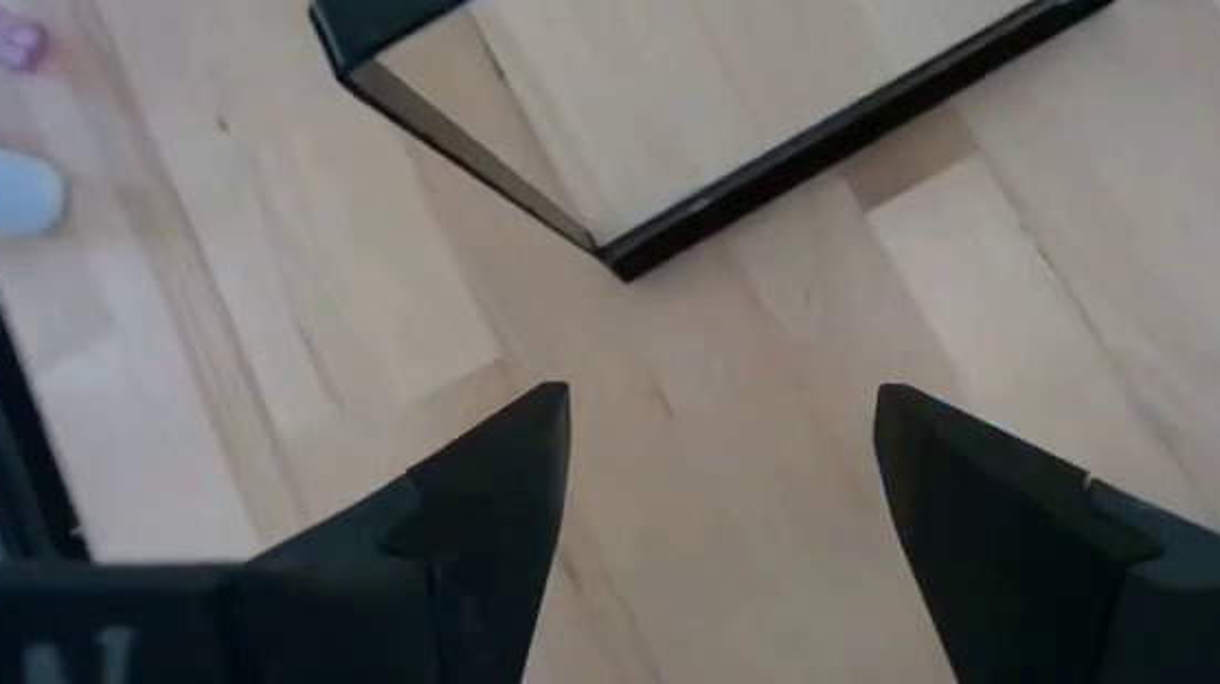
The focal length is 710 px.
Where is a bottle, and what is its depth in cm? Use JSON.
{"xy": [14, 180], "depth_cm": 27.2}
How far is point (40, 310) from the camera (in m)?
0.30
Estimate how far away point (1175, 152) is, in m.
0.24
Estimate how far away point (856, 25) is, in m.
0.21
